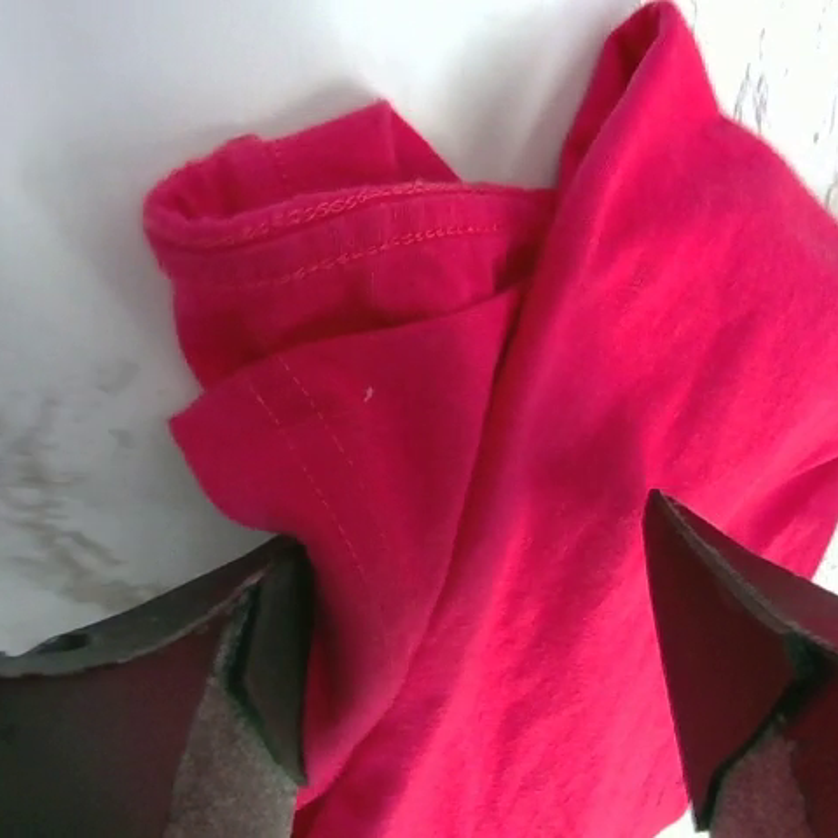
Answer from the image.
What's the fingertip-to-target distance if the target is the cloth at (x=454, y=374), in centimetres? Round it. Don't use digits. four centimetres
